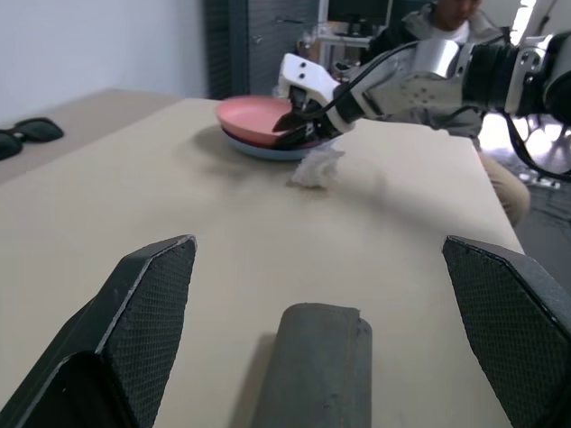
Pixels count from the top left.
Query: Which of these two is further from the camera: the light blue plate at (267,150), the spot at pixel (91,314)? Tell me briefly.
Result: That would be the light blue plate at (267,150).
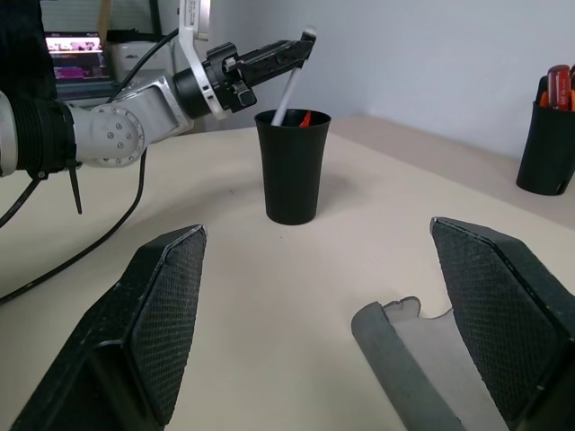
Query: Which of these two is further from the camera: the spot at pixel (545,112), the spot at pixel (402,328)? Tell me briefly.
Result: That would be the spot at pixel (545,112).
